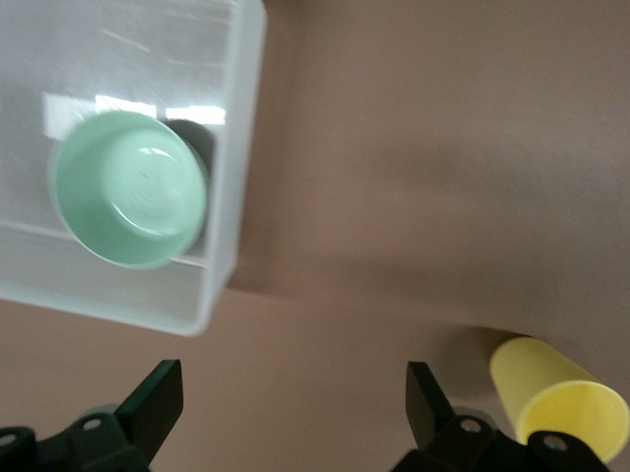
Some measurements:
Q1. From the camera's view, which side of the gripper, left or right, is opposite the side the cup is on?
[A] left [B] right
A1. A

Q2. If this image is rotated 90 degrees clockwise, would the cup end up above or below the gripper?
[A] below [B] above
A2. A

